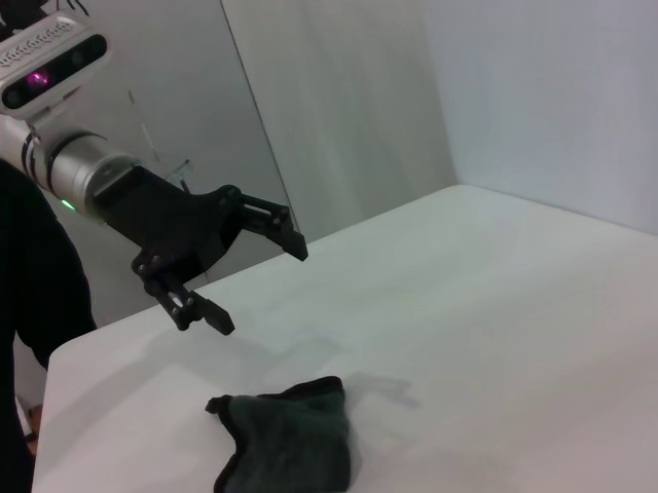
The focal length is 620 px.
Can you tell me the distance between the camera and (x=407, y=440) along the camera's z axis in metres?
0.427

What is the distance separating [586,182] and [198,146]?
1574 mm

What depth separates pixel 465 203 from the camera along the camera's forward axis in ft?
2.642

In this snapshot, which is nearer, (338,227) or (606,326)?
(606,326)

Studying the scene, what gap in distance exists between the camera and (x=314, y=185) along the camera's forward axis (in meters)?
1.848

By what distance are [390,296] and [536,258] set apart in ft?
0.489

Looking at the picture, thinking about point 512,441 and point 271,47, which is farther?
point 271,47

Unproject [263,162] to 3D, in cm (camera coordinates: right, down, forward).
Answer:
(-24.6, -29.4, 212.9)

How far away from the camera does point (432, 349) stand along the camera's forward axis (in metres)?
0.521

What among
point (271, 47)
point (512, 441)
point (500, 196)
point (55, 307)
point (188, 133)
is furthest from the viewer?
point (188, 133)

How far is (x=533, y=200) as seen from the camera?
752 mm

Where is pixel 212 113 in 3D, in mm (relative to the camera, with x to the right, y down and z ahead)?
(-401, -440, 2030)

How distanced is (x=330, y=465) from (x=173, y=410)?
0.193 m

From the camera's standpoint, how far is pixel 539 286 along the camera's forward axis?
0.571 meters

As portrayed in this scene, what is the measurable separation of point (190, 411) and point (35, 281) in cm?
98.5

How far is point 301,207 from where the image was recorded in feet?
6.736

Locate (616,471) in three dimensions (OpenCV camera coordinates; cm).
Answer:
(16.0, 12.8, 35.8)

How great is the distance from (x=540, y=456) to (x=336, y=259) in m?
0.402

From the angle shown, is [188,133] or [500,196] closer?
[500,196]

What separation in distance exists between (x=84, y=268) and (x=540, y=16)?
5.641 feet

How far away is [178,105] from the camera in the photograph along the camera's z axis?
1984 mm

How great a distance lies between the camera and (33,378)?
7.007 feet

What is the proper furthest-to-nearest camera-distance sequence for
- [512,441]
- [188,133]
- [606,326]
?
[188,133]
[606,326]
[512,441]
